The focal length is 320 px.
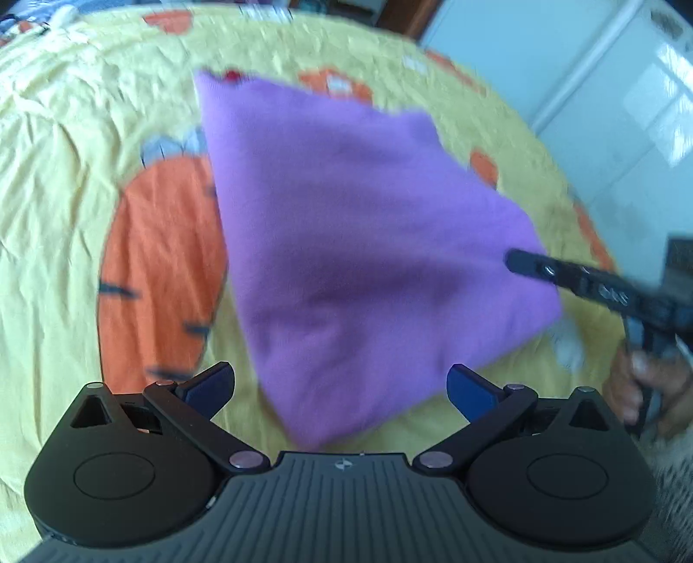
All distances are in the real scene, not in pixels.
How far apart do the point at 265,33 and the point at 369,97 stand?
21.1 centimetres

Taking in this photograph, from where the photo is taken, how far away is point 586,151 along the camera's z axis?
657 mm

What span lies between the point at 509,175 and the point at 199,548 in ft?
1.529

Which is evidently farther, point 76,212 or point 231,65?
point 231,65

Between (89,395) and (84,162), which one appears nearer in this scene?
(89,395)

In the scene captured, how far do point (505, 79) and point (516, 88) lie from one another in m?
0.069

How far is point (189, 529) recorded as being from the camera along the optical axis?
1.49 inches

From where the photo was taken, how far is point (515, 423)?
0.240 feet

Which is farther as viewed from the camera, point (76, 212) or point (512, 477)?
point (76, 212)

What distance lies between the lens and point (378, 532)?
41 millimetres

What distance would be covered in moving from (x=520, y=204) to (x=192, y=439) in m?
0.405

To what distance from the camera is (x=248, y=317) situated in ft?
0.538

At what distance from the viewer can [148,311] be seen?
156 mm

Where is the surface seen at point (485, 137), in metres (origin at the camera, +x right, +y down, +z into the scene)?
(0.212, -0.230, 0.411)

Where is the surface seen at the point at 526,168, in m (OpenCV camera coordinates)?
(0.280, -0.190, 0.415)

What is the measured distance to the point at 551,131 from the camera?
0.744 meters

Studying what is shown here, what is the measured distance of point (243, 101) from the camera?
0.235 meters
